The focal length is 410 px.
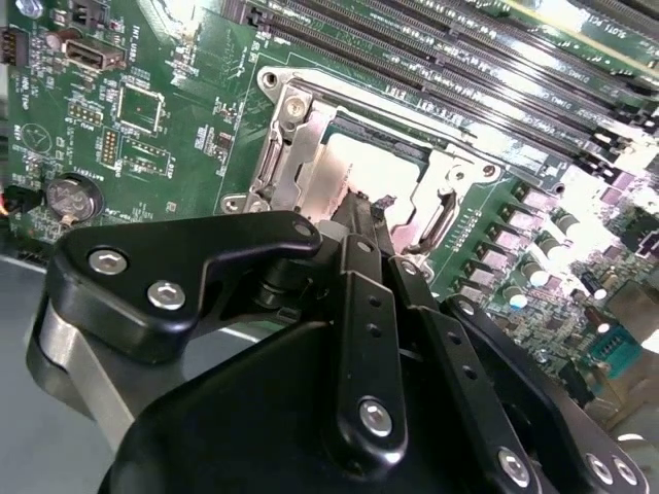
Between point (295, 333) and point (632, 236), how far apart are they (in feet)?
0.543

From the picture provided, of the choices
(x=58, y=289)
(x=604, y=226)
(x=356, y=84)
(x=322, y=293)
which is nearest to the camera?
(x=58, y=289)

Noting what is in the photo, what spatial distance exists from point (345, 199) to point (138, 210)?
0.310 ft

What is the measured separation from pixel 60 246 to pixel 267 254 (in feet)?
0.141

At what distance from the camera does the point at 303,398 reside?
0.069m

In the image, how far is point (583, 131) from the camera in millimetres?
154

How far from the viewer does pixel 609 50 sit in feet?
0.463

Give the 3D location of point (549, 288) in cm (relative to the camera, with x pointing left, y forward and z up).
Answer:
(-10.6, 19.4, -2.1)

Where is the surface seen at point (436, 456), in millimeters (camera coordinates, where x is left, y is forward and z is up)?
(-19, 70, -37)

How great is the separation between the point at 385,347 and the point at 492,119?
0.114m

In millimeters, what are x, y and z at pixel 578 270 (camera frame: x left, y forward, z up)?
(-117, 189, -12)

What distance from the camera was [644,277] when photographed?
18.8cm

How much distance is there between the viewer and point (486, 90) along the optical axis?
0.490ft

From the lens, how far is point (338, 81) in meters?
0.151

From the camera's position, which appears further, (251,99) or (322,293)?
(251,99)

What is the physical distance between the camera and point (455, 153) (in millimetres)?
161

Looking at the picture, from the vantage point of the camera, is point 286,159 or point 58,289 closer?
point 58,289

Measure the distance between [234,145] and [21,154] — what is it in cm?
9.3

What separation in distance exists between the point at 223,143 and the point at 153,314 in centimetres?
11.2

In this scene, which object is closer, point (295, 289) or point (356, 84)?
point (295, 289)

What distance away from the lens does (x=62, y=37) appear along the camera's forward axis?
137 mm

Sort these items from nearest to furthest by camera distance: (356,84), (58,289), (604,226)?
(58,289) < (356,84) < (604,226)

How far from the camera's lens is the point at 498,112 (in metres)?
0.153
